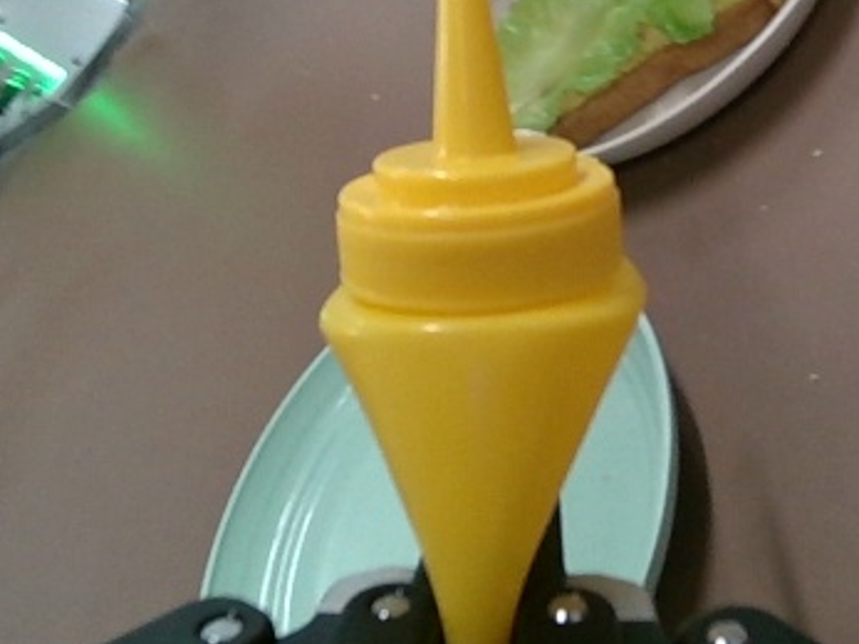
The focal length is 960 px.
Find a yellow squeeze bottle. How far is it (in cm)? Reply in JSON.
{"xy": [481, 315], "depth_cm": 11.7}
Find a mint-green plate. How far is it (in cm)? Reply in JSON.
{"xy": [315, 518], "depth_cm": 35.8}
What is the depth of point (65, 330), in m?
0.626
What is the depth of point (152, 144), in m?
0.741
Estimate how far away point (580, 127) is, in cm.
38.9
